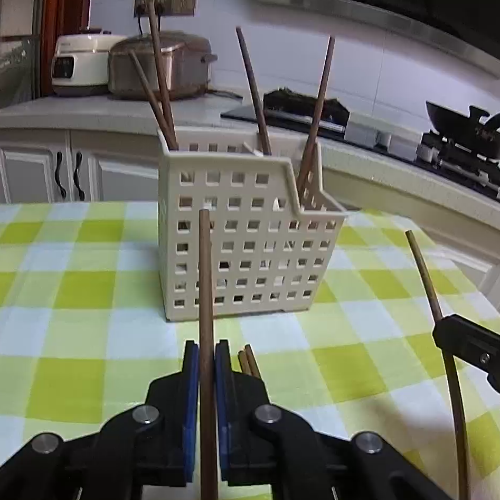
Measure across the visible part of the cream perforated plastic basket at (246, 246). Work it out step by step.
True size ≈ 16.2 cm
Opposite edges: (252, 132), (252, 312)
Size in pixels = 312 − 132 = 180 px
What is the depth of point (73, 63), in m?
0.825
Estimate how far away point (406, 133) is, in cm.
88.6
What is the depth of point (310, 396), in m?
0.228
